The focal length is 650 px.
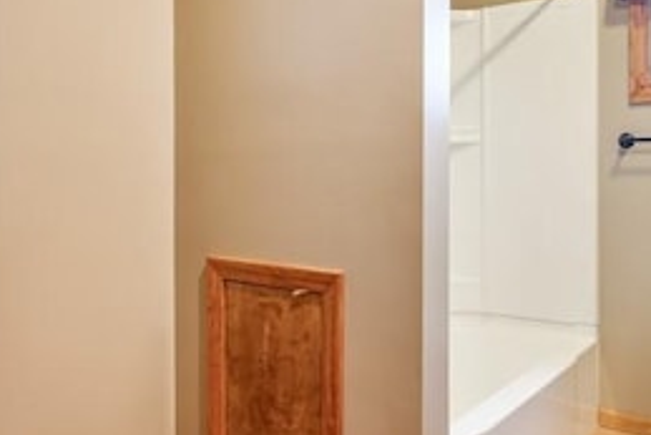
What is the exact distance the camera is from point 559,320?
2.95 meters

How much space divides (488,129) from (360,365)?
1.79m

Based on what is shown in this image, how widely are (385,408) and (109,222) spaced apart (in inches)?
35.3

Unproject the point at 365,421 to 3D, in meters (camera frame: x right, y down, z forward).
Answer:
(0.10, 0.50, 1.63)

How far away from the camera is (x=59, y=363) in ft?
5.65

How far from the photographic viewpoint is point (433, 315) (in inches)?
61.4

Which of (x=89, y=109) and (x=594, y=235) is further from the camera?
(x=594, y=235)

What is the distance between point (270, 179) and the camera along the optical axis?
179 centimetres

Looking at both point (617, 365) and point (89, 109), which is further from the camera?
point (617, 365)

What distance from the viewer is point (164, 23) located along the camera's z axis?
6.40 ft

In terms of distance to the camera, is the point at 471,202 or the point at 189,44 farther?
the point at 471,202

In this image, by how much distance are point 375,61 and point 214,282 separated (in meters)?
0.79

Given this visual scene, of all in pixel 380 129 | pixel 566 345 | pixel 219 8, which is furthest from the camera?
pixel 566 345

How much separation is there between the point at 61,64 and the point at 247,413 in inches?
41.5

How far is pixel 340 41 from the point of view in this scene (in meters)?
1.63

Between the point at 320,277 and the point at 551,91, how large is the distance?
1.77 m

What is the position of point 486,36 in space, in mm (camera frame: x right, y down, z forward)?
(781, -873, 3086)

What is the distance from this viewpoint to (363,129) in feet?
5.25

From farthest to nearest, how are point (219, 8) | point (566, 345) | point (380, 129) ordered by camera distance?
point (566, 345) > point (219, 8) > point (380, 129)

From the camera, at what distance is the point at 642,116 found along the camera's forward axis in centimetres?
274

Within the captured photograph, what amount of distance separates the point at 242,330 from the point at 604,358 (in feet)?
6.03

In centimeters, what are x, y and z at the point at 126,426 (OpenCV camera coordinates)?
(-56, 59, 191)

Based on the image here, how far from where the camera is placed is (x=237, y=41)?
1.84m
